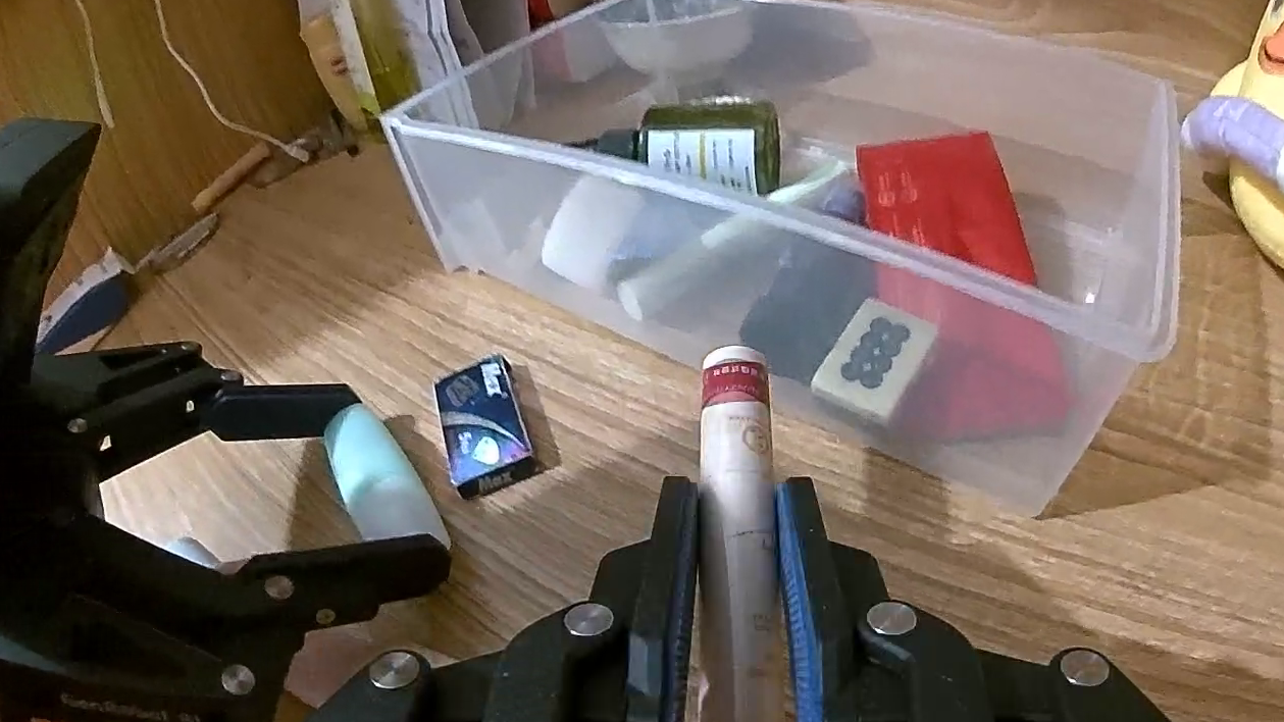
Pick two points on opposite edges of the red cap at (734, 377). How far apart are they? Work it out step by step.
Actual span ~ 1.4 cm
Opposite edges: (702, 377), (767, 377)
Span in the image = 767 - 702 = 65 px
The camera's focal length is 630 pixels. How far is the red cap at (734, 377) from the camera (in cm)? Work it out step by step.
Depth = focal length * actual span / span in the image = 630 * 1.4 / 65 = 13.6 cm
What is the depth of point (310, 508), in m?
0.174
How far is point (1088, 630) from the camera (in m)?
0.127
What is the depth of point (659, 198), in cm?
15.0
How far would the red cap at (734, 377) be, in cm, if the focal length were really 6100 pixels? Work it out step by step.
Depth = focal length * actual span / span in the image = 6100 * 1.4 / 65 = 131.4 cm
